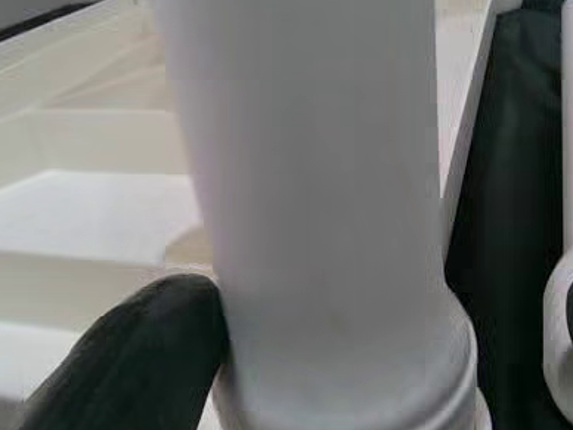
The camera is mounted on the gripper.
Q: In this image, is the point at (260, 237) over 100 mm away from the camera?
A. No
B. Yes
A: A
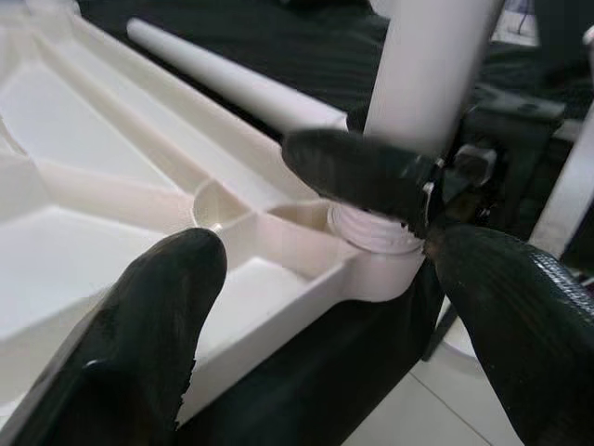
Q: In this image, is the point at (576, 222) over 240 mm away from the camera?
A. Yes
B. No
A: B
